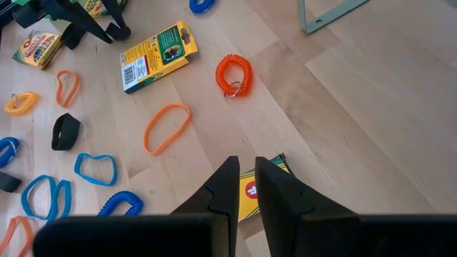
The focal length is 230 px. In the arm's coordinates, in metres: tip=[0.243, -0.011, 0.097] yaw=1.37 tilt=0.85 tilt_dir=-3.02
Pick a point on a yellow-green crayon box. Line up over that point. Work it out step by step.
Yellow-green crayon box: pixel (156, 57)
Spot straight below the gripper: (282, 198)
Error right in the image: about -0.149 m
Error up in the image: about 0.188 m
Image right, in the arm's axes = (cos(yaw), sin(yaw)) = (cos(1.37), sin(1.37)) = (0.199, 0.980)
Image up, in the arm's axes = (-sin(yaw), cos(yaw)) = (-0.980, 0.199)
Move = error right * image right + error up * image up = -0.149 * (0.199, 0.980) + 0.188 * (-0.980, 0.199) = (-0.214, -0.109) m
Goal = tip + move = (0.243, -0.011) + (-0.214, -0.109) = (0.029, -0.120) m
Distance to move = sqrt((-0.214)^2 + (-0.109)^2) = 0.240 m
Lined up already (within 0.02 m)? 0.240 >= 0.02, so no
